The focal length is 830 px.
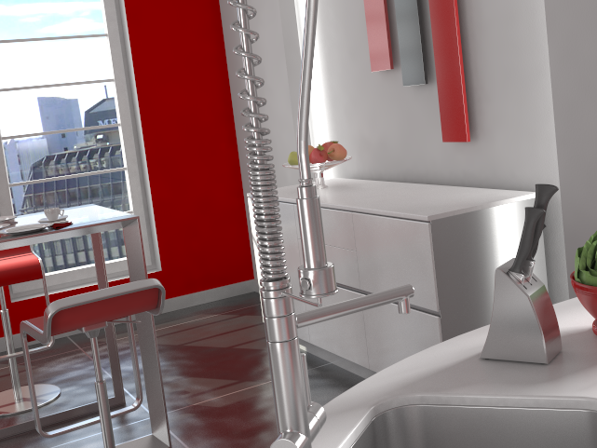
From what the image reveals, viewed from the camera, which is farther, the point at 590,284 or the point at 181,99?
the point at 181,99

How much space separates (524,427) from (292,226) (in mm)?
3078

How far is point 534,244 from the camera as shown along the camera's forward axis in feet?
4.93

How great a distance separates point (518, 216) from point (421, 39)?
1.15 metres

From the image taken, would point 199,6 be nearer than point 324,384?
No

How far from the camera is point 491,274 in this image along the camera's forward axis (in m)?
3.47

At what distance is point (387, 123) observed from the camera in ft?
15.3

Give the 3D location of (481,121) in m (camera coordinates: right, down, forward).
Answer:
(0.89, -0.49, 3.92)

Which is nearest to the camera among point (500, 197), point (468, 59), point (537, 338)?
point (537, 338)

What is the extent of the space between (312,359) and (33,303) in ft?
6.88

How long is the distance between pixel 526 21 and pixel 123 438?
2562 mm

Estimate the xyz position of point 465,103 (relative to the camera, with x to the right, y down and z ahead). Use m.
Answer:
(0.81, -0.58, 3.93)

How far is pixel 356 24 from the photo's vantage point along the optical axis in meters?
4.77

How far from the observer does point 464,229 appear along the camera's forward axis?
11.1 feet

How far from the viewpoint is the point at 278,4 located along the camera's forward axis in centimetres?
513

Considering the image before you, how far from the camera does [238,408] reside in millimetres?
3941

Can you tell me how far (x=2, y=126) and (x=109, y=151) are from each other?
706 mm

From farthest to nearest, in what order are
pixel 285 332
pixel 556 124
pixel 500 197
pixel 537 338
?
1. pixel 500 197
2. pixel 556 124
3. pixel 537 338
4. pixel 285 332

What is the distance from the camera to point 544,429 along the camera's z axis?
53.8 inches

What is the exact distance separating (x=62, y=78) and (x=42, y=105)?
23cm

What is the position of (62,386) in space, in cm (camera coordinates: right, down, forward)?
(-127, 87, 462)

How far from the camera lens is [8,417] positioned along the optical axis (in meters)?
4.25

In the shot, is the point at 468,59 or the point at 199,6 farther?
the point at 199,6
